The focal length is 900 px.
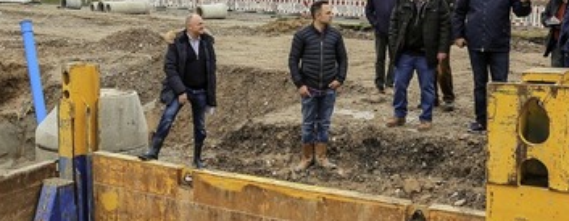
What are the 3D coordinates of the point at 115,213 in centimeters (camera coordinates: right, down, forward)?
(-147, 90, 776)

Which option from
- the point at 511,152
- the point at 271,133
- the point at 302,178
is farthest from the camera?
the point at 271,133

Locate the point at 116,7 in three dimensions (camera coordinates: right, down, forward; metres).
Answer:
(-6.81, -4.19, 36.25)

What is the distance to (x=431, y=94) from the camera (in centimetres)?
1032

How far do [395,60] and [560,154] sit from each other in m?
6.09

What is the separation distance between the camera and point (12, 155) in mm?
13159

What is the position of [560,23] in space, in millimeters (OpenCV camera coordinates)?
(2746, -868, 9077)

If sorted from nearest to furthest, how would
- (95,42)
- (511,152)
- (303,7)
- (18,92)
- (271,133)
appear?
(511,152), (271,133), (18,92), (95,42), (303,7)

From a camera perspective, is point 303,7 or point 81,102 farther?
point 303,7

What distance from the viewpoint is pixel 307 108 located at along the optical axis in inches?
369

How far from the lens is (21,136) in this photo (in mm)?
13384

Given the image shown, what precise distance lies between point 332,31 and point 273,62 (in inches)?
288

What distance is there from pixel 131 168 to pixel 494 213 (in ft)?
12.8

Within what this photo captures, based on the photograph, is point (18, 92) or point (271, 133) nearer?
point (271, 133)

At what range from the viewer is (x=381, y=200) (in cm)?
630

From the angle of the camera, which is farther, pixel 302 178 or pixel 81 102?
pixel 302 178

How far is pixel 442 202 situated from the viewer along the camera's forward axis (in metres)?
8.31

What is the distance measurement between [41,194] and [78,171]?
37 cm

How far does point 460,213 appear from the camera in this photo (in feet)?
19.2

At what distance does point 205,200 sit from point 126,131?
331 cm

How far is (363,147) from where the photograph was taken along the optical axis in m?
10.1

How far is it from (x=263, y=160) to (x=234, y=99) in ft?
11.7

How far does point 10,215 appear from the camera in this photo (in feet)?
24.7
